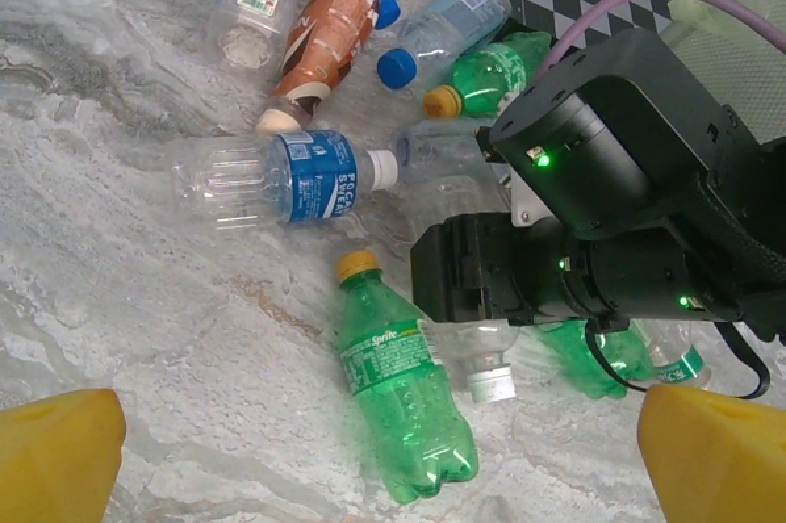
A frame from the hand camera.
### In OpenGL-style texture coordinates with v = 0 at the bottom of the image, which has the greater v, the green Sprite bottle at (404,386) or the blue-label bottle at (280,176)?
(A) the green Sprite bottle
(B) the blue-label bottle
B

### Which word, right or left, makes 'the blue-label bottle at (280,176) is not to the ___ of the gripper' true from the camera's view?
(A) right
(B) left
A

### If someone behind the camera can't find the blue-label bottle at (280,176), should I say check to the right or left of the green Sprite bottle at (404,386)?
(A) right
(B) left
B

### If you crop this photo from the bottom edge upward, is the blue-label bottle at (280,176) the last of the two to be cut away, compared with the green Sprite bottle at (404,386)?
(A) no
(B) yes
B

